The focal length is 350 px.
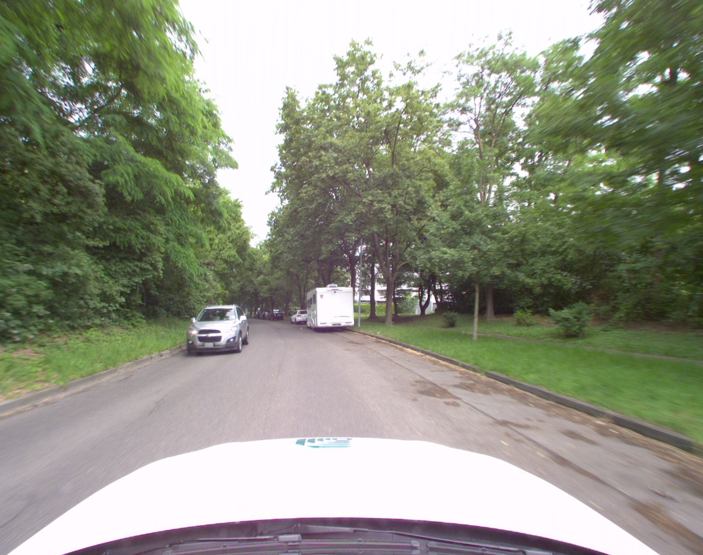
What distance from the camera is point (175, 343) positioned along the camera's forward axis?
1237cm

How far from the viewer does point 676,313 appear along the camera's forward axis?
1693 cm

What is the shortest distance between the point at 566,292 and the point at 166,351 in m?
20.4

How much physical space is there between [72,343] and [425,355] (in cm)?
993

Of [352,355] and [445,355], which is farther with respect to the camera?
[352,355]

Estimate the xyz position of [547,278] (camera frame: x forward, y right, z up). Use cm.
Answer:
(2031, 1058, -13)

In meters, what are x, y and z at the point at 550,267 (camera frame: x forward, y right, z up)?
(20.45, 10.77, 0.45)

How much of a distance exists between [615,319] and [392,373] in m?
12.9

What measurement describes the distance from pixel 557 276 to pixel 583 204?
13025 millimetres

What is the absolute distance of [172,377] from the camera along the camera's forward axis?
25.0 feet

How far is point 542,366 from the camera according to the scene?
7518 mm

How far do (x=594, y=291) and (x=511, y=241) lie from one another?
10.5 metres

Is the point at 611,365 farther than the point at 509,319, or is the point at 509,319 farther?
the point at 509,319

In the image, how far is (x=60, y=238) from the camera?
912 centimetres

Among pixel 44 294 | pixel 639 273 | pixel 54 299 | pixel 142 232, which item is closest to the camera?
pixel 44 294

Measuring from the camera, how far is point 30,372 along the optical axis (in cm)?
610

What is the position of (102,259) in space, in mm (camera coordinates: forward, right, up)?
(11845, -9018, 627)

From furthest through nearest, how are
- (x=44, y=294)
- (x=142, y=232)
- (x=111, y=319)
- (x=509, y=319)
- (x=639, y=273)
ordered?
(x=509, y=319)
(x=639, y=273)
(x=142, y=232)
(x=111, y=319)
(x=44, y=294)

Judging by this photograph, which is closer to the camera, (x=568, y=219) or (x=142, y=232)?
(x=568, y=219)

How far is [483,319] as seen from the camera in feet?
86.8

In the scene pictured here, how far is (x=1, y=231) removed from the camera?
7.18 meters

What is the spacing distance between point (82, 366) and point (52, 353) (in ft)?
2.96

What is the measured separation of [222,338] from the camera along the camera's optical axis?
461 inches
